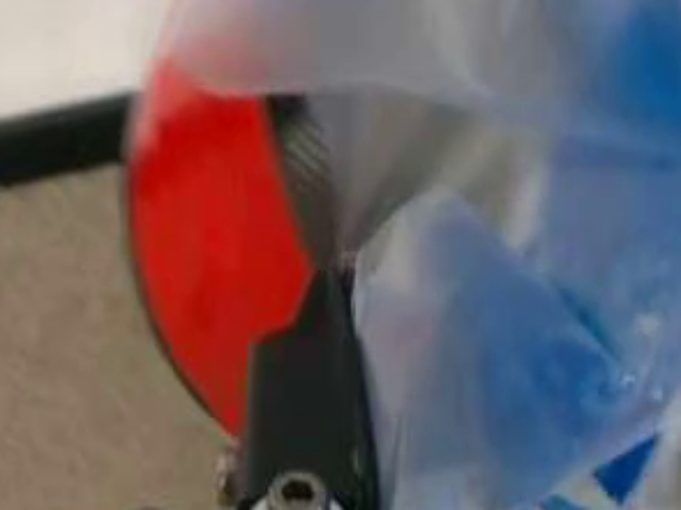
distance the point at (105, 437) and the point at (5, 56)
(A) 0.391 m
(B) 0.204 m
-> B
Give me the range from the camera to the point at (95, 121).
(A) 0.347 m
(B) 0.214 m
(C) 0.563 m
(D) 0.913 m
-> C
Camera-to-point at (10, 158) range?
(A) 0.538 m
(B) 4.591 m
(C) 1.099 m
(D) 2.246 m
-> A
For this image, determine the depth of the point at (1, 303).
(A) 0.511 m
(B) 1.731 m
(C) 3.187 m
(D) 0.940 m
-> A
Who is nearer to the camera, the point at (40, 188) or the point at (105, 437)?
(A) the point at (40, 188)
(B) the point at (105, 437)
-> B
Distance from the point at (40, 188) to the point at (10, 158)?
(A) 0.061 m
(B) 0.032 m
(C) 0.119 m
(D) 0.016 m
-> B
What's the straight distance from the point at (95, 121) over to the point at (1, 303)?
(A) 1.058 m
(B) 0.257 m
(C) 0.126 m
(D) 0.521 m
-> C
